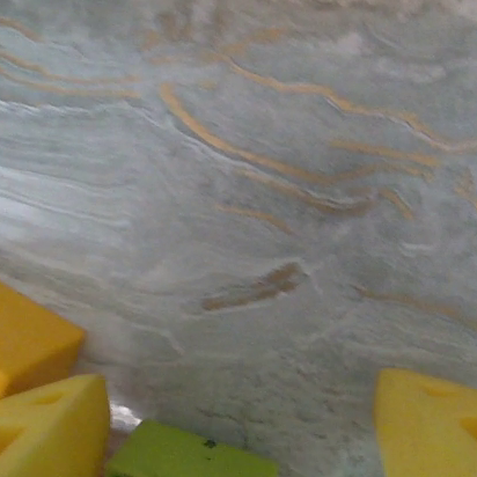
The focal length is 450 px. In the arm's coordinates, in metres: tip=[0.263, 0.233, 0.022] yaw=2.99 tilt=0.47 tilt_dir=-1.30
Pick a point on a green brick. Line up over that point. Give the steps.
Green brick: at (189, 471)
Where the gripper would land: (249, 379)
Error right in the image: about -0.009 m
Error up in the image: about -0.013 m
Image right, in the arm's axes = (cos(yaw), sin(yaw)) = (cos(2.99), sin(2.99)) = (-0.989, 0.151)
Image up, in the arm's axes = (-sin(yaw), cos(yaw)) = (-0.151, -0.989)
Move = error right * image right + error up * image up = -0.009 * (-0.989, 0.151) + (-0.013) * (-0.151, -0.989) = (0.011, 0.011) m
Target = tip + move = (0.263, 0.233) + (0.011, 0.011) = (0.274, 0.244) m
Distance to move = sqrt(0.011^2 + 0.011^2) = 0.016 m
Lined up before the move (within 0.02 m)? 0.016 < 0.02, so yes
